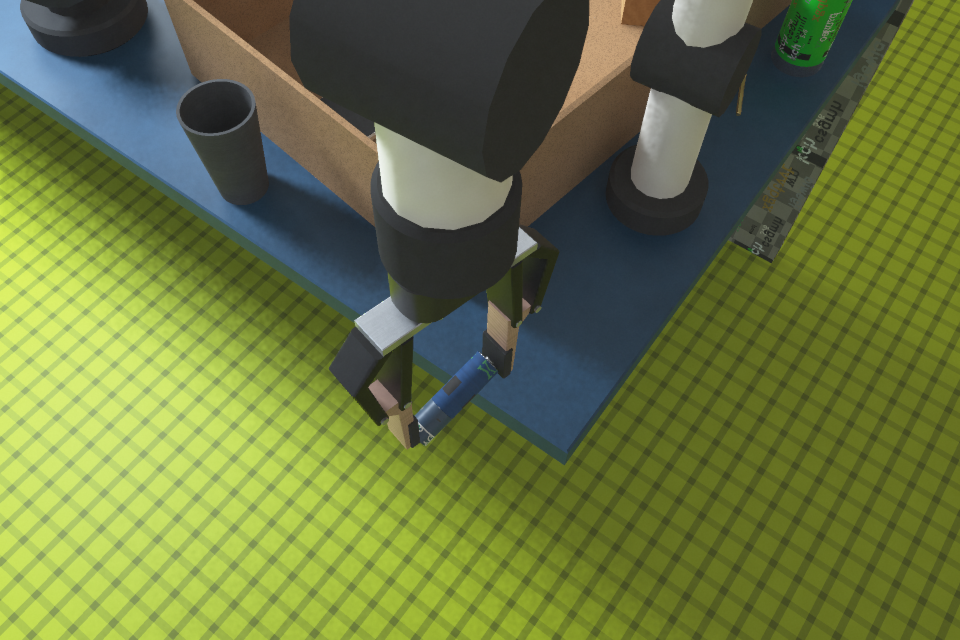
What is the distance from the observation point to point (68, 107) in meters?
0.883

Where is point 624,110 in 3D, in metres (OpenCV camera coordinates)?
(0.139, -0.202, 0.807)

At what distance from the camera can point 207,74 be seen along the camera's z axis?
2.868ft

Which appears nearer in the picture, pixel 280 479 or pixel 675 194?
pixel 675 194

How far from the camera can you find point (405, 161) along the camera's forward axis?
311 mm

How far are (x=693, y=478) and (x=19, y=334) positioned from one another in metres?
1.149

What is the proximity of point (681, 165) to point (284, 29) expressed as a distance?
485 mm

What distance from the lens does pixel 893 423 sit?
4.462 ft

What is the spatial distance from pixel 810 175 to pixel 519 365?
0.813 meters

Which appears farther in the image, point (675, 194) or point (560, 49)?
point (675, 194)

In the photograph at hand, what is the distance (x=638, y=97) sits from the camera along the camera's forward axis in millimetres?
813

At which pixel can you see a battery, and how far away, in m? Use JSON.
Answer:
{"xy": [454, 396], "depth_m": 0.510}

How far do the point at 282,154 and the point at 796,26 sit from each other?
54.7 cm

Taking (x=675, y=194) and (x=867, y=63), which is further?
(x=867, y=63)

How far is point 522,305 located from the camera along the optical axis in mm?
466

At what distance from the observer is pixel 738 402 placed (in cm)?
137.7

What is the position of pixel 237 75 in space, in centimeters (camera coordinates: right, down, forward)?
(-23.6, -23.7, 81.4)

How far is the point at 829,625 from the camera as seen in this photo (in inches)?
47.16
